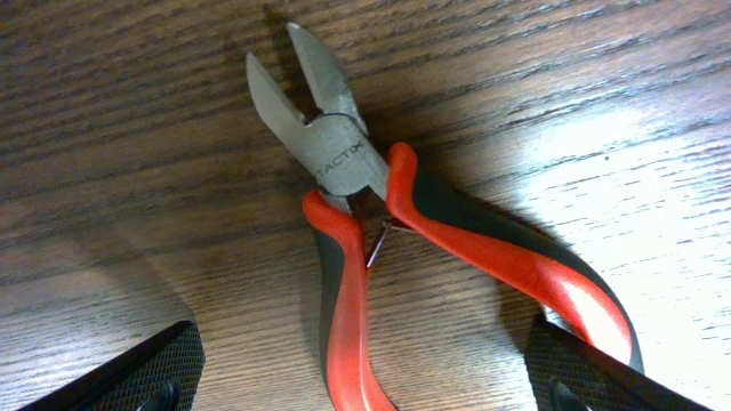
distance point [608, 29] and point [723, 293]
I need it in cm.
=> Best guess: 7.3 centimeters.
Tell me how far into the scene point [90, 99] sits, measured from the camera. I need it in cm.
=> Maybe 7.5 centimeters.
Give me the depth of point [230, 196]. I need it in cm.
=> 8.3 centimeters from the camera.
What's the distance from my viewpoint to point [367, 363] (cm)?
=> The depth is 9.8 centimeters.
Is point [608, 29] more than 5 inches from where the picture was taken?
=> no
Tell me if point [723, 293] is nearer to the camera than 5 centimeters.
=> no
